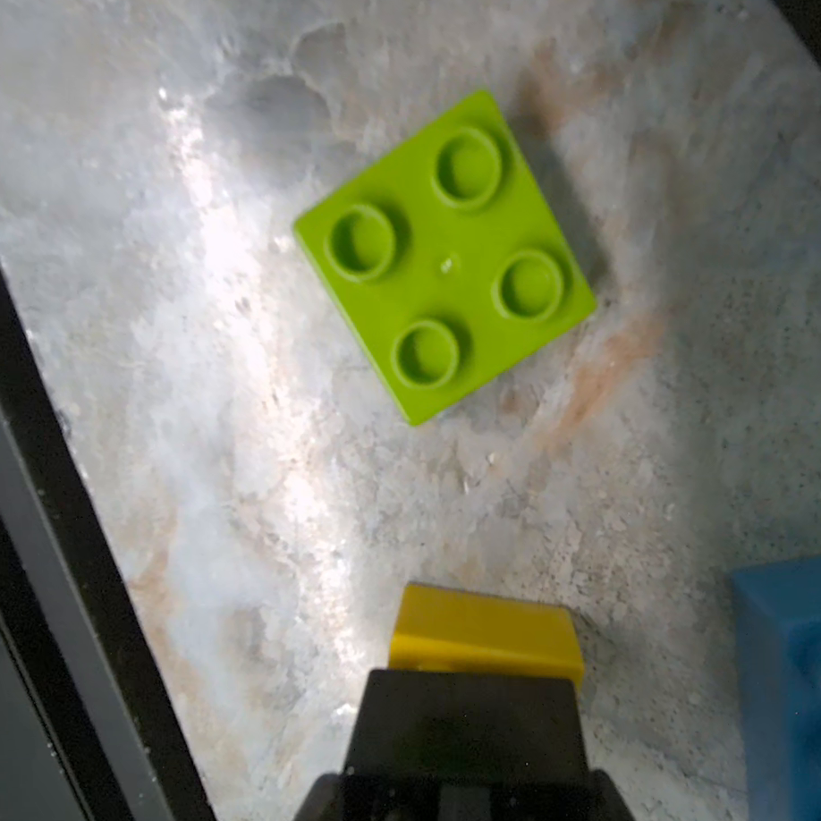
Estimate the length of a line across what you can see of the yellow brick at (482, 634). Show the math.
Real size ≈ 3.1 cm
Edges: (395, 625), (579, 646)
Size in the image = √((579 - 395)² + (646 - 625)²) = 185 px
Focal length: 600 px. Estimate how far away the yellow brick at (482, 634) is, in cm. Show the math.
Distance from the camera = focal length × real size / size in the image = 600 × 3.1 / 185 = 10.1 cm
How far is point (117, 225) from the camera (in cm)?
9.7
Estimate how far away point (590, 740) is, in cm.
12.2
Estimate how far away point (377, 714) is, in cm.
8.7
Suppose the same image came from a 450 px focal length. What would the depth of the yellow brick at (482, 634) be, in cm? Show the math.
Distance from the camera = focal length × real size / size in the image = 450 × 3.1 / 185 = 7.5 cm
